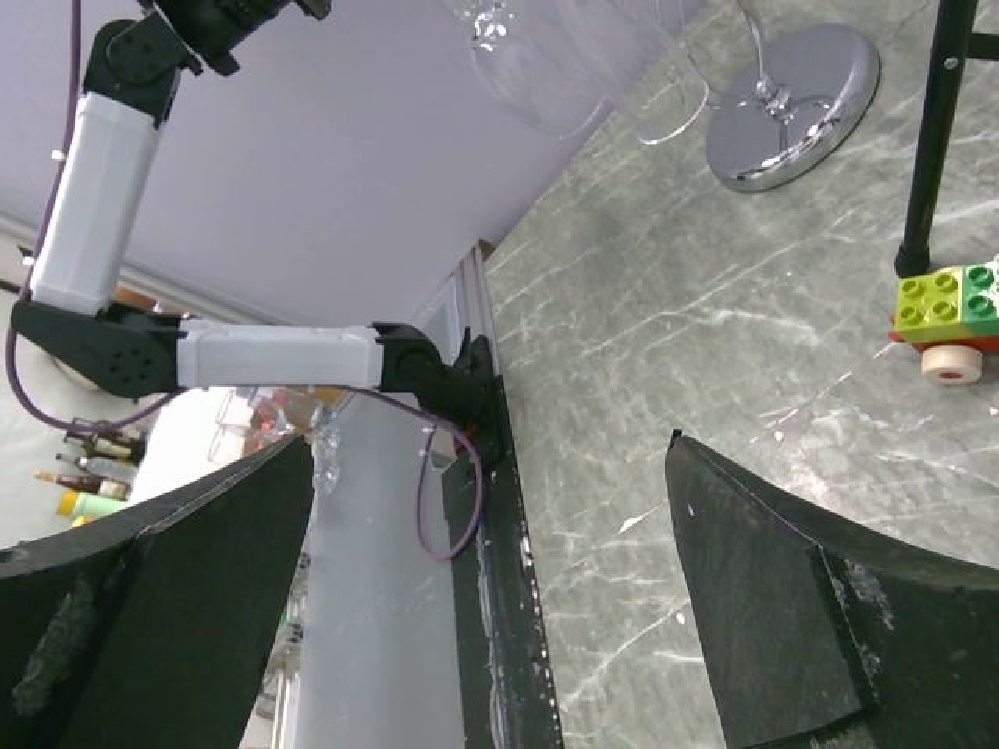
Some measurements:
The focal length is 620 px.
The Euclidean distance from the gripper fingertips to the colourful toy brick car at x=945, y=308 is 11 in.
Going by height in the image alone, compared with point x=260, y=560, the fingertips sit higher.
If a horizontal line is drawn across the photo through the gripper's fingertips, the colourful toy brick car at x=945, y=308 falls above it.
